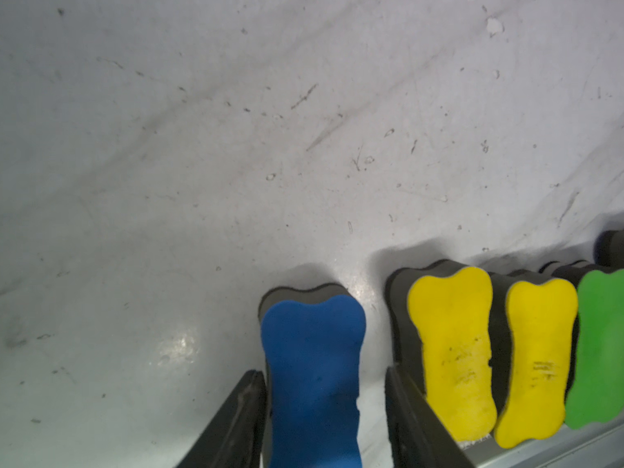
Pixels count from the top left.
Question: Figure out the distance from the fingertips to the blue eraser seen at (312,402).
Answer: 8 millimetres, roughly.

